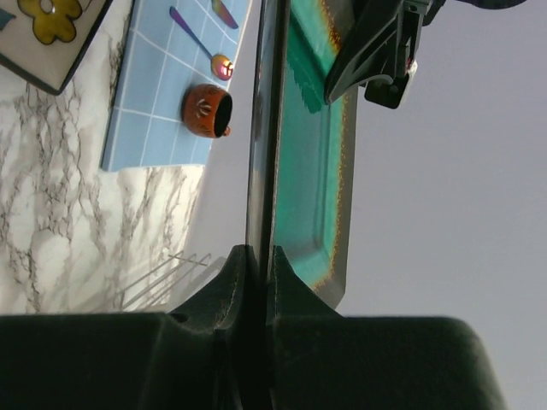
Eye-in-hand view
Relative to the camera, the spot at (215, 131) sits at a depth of 0.54 m.
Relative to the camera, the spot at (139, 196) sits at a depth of 0.48 m.
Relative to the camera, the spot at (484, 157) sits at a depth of 0.59 m.
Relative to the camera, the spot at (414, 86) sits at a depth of 0.61 m.
